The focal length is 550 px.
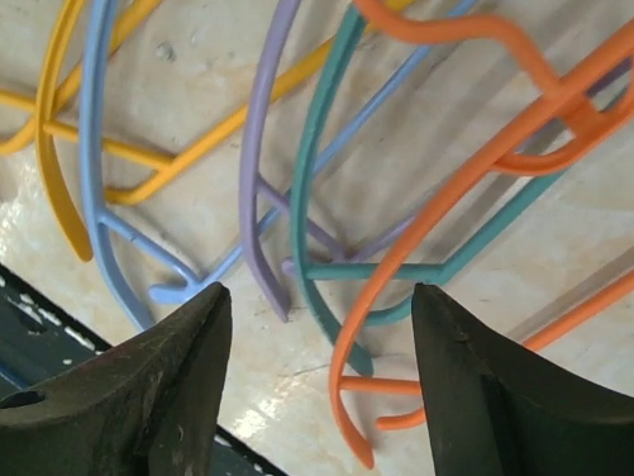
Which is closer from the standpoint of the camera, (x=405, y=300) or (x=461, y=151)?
(x=461, y=151)

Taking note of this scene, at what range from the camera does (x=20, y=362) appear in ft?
1.118

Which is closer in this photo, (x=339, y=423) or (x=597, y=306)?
(x=597, y=306)

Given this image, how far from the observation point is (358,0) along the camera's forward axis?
0.491ft

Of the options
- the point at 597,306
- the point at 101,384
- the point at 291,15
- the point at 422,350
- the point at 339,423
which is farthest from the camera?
the point at 339,423

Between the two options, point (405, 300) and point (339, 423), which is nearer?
point (405, 300)

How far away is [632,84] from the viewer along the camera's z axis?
0.529ft

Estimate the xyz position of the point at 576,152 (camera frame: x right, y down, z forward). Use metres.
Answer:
(0.084, -0.028, 0.173)

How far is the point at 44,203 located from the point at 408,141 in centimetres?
18.7

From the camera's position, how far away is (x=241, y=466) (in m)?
0.335

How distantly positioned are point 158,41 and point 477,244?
156 mm

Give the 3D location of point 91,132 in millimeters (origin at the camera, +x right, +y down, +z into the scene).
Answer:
(-93, -44, 229)

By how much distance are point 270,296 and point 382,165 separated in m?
0.082

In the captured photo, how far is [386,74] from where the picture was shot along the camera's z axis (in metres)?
0.210

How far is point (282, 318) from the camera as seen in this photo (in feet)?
0.878

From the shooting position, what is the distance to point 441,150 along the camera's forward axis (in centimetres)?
21.8

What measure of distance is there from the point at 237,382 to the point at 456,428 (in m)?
0.222

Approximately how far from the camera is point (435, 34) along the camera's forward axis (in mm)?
160

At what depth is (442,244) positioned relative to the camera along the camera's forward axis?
23.7 cm

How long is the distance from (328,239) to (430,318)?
0.122 metres

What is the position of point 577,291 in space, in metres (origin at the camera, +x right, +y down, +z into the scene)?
(0.113, 0.023, 0.232)

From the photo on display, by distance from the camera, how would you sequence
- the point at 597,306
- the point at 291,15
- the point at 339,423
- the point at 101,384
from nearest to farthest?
the point at 101,384, the point at 291,15, the point at 597,306, the point at 339,423

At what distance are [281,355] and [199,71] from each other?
0.483ft
